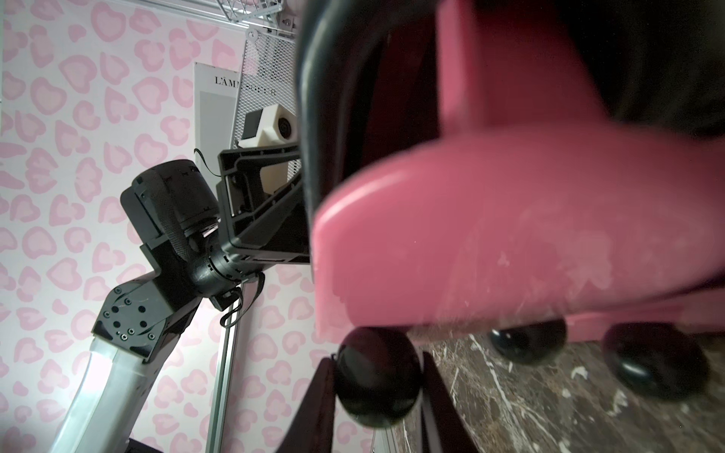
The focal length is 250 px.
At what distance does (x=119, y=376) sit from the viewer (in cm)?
23.9

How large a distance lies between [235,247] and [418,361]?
127 mm

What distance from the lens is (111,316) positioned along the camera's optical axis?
22.8 cm

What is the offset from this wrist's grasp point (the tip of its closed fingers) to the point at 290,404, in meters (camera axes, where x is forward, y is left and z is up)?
(0.554, 0.179, -0.370)

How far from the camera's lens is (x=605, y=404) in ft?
0.505

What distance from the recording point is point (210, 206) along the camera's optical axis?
24.7 cm

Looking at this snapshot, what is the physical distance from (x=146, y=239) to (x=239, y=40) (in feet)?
1.729

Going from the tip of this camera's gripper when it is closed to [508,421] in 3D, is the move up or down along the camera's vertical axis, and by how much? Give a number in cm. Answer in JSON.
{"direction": "down", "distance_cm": 11.0}

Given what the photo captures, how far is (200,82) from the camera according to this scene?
436mm

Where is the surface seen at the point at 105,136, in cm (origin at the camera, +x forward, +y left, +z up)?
(57.4, 57.5, 19.1)

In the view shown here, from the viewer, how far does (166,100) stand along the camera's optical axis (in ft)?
1.884

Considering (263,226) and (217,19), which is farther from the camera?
(217,19)

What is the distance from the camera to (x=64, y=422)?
0.246m

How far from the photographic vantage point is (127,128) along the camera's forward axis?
1.888 feet

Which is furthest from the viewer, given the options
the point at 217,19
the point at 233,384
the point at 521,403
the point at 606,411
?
the point at 233,384

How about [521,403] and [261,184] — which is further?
[521,403]

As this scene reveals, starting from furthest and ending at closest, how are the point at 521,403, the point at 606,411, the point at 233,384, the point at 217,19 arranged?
the point at 233,384, the point at 217,19, the point at 521,403, the point at 606,411

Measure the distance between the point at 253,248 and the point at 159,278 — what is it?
0.133m

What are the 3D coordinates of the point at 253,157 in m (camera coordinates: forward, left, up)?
(0.168, 0.070, 0.043)

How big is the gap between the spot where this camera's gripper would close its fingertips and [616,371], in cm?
11.3

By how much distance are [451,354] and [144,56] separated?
820mm

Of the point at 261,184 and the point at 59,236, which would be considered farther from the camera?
the point at 59,236

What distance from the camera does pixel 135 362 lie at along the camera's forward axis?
23.8 centimetres

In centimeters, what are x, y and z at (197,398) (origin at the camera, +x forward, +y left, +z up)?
(63.3, 40.4, -40.0)

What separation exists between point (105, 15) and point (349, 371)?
861mm

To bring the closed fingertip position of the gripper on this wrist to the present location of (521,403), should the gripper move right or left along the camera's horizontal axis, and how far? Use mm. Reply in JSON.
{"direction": "right", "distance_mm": 133}

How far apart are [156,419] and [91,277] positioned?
1.180 feet
